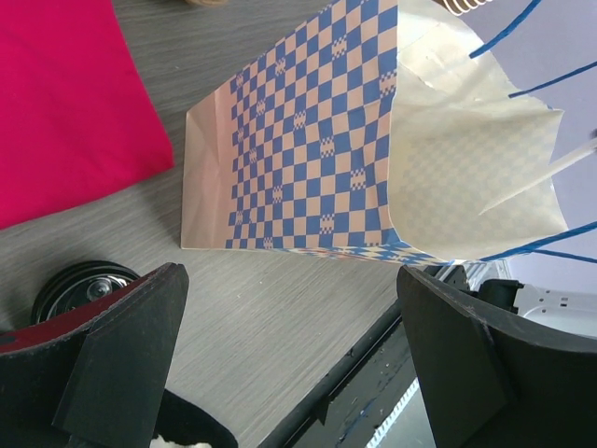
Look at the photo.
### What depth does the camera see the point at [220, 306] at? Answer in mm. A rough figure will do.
420 millimetres

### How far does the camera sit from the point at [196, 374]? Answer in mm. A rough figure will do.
398 millimetres

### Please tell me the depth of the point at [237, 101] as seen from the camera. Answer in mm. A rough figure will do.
313 millimetres

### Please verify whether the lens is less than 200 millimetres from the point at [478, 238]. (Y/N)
N

